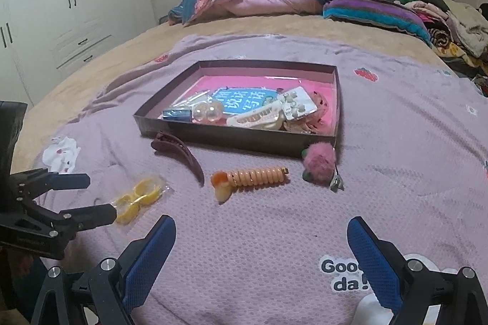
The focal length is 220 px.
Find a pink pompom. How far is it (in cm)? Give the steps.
Pixel: (319, 158)
Opposite edges: (317, 182), (320, 142)
Apparent size = √((320 − 317)² + (182 − 142)²) = 40 px
Actual size ≈ 4.2 cm
Distance = focal length × actual size ÷ apparent size = 220 × 4.2 ÷ 40 = 23.1 cm
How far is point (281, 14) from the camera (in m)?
1.14
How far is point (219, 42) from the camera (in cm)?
63.1
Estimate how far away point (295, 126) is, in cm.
26.0
